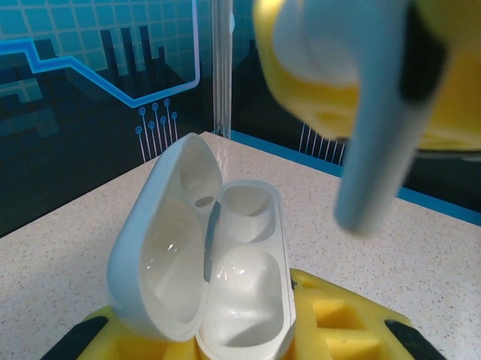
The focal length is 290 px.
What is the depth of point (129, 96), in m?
0.617
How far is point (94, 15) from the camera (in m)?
0.507
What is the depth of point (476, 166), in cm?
56.7
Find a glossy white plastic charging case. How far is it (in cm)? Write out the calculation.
Position in the image: (199, 266)
Edge pixels: (128, 215), (292, 294)
Apparent size = √((292 - 128)² + (294 - 215)²) = 182 px
Physical size ≈ 4.0 cm
Depth = focal length · physical size / apparent size = 290 · 4.0 / 182 = 6.4 cm
